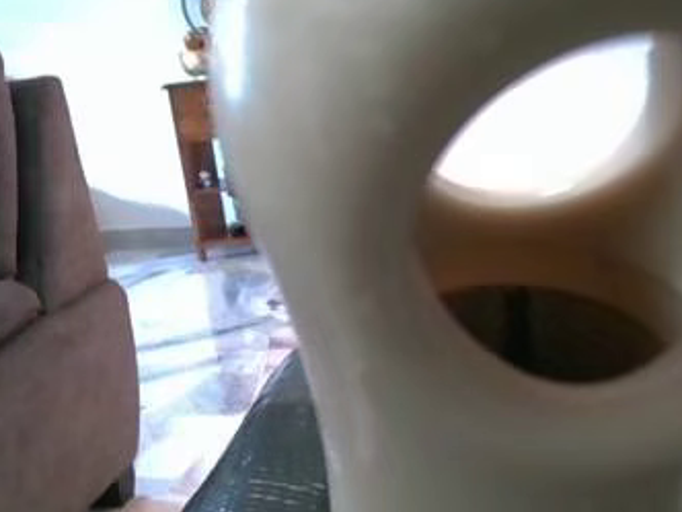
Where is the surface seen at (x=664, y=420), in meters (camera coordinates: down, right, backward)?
(0.012, 0.023, -0.058)

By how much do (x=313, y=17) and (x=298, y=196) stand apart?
0.036 feet

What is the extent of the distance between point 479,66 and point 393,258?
0.013 metres

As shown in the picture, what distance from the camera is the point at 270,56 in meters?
0.053

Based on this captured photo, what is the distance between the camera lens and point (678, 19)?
5.0cm

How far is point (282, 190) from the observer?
55mm

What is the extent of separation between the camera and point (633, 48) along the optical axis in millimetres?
52

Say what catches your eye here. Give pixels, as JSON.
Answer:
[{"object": "cream brush handle", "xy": [545, 319]}]

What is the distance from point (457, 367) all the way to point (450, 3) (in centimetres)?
2.4

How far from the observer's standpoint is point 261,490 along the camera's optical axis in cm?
6.4

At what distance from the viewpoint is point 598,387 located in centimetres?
6.0

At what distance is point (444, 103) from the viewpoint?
0.160 ft

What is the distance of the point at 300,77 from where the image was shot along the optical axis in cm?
5.1

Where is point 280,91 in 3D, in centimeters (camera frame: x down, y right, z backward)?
(-1.0, -0.4, -5.2)
